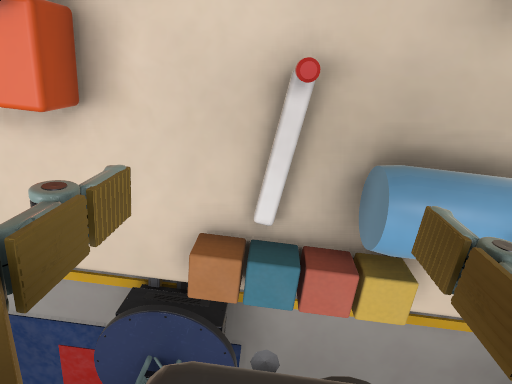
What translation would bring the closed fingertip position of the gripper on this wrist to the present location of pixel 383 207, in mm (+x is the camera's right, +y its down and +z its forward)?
(99, 2, 82)

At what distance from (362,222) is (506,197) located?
121mm

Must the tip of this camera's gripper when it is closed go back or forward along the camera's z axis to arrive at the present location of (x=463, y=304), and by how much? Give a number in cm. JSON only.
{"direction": "back", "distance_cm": 5.1}

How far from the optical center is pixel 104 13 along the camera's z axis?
310 mm

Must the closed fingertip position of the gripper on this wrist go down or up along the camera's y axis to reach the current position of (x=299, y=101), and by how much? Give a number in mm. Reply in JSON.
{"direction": "up", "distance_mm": 94}

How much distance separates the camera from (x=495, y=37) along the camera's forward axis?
29.7 cm

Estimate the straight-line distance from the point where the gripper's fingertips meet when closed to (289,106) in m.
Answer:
0.138

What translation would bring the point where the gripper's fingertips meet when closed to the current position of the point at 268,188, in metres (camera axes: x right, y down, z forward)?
(0.002, -0.015, 0.133)

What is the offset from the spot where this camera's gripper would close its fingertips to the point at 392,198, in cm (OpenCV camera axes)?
(10.2, -0.6, 7.2)

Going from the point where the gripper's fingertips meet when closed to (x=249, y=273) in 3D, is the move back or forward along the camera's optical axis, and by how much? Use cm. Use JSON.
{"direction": "forward", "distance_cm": 13.7}

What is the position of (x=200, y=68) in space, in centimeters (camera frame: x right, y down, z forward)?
(-5.4, -11.9, 32.2)

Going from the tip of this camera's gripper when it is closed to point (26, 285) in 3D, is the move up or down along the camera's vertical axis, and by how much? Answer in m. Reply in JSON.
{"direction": "down", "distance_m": 0.023}

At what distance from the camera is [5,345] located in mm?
75

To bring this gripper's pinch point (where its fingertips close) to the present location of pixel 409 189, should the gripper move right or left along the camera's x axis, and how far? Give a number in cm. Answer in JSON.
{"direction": "right", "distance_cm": 11.7}

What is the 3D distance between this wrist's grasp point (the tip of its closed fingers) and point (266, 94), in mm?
162

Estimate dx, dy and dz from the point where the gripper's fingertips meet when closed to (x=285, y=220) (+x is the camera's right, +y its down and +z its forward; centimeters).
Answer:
(2.2, 2.1, 16.9)

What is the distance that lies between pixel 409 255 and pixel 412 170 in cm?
7.5

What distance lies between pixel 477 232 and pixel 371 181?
0.318 feet

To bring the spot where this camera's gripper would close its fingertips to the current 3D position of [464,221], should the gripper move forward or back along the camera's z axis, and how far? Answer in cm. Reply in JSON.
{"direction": "forward", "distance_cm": 6.7}

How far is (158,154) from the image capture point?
0.355 metres
